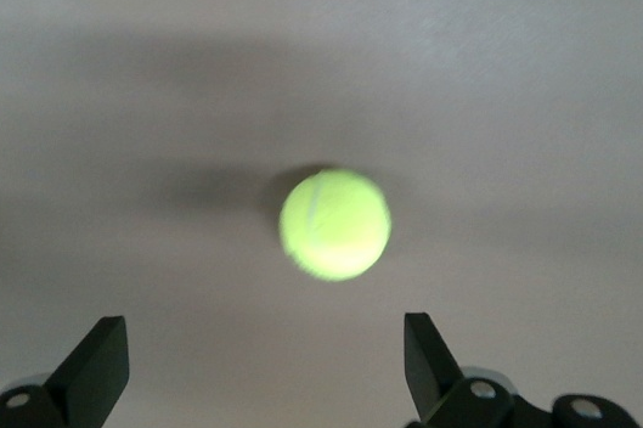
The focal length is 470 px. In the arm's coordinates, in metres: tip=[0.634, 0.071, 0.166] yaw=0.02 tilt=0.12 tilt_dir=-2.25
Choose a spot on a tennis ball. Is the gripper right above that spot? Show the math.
Tennis ball: at (336, 219)
Spot straight below the gripper: (292, 209)
Error right in the picture ≈ 0.026 m
Error up in the picture ≈ -0.003 m
Picture right, in the arm's axes = (cos(yaw), sin(yaw)) = (cos(0.02), sin(0.02)) = (1.000, 0.020)
Picture up, in the arm's axes = (-sin(yaw), cos(yaw)) = (-0.020, 1.000)
Move = error right * picture right + error up * picture up = 0.026 * (1.000, 0.020) + (-0.003) * (-0.020, 1.000) = (0.026, -0.002) m
New position = tip + move = (0.634, 0.071) + (0.026, -0.002) = (0.660, 0.069) m
Distance to move = sqrt(0.026^2 + (-0.002)^2) = 0.026 m
Lined up (within 0.02 m)? 0.026 >= 0.02, so no
